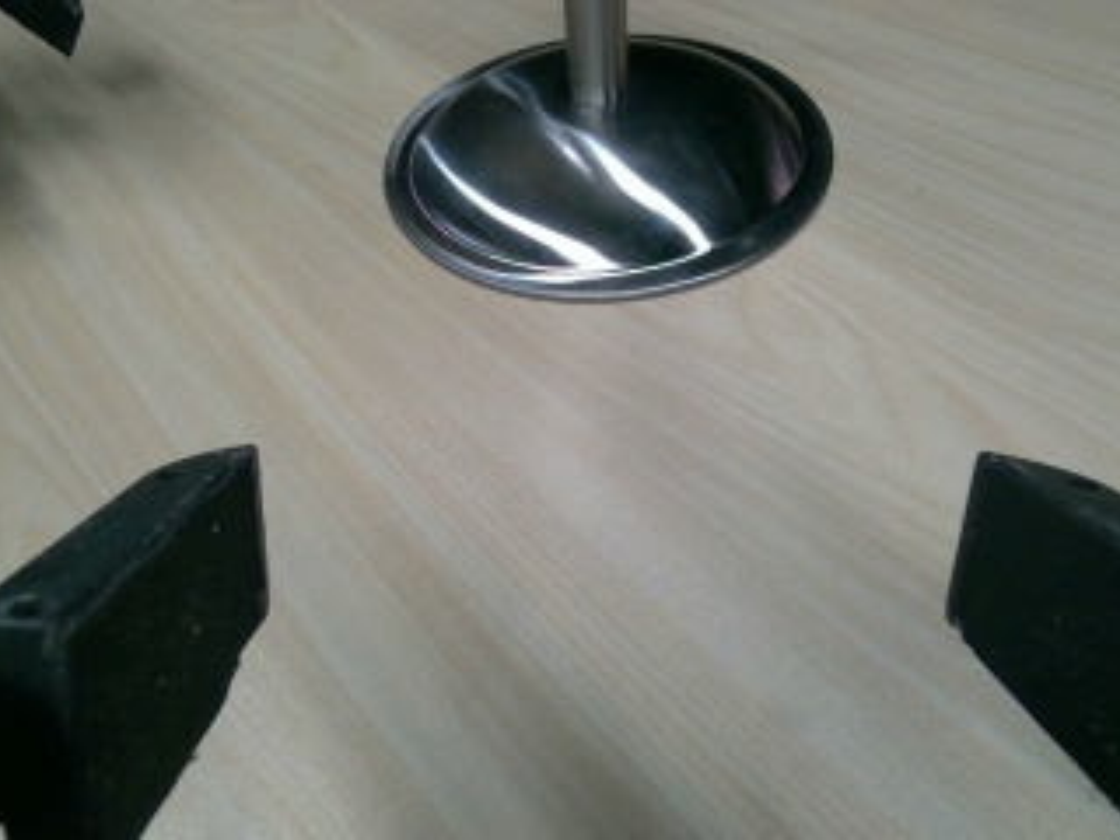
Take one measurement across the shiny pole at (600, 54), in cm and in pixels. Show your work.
Actual size ≈ 1.7 cm
Opposite edges: (568, 54), (624, 54)
Apparent size = 624 − 568 = 56 px
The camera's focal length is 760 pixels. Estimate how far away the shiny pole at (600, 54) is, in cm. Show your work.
Distance from the camera = focal length × actual size / apparent size = 760 × 1.7 / 56 = 23.1 cm
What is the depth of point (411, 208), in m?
0.246
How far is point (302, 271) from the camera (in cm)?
23.8
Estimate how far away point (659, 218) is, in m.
0.228
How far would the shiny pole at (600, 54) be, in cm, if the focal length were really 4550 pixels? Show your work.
Distance from the camera = focal length × actual size / apparent size = 4550 × 1.7 / 56 = 138.1 cm
